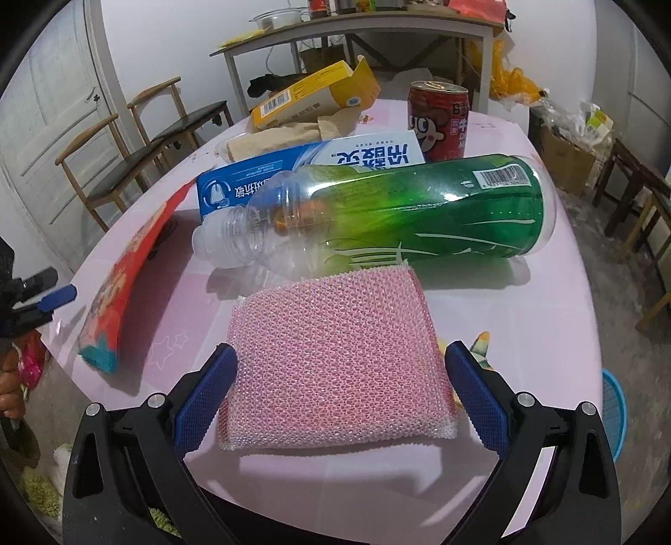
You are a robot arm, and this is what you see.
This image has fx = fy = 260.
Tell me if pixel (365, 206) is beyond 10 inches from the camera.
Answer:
no
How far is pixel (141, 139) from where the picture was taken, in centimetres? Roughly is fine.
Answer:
95 centimetres
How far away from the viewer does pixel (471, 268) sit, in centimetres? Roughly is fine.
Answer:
18 centimetres
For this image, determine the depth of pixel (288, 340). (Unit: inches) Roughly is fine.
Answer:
5 inches
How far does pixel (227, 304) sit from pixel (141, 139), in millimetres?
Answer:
1491 millimetres
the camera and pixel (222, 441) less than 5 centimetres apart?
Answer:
no
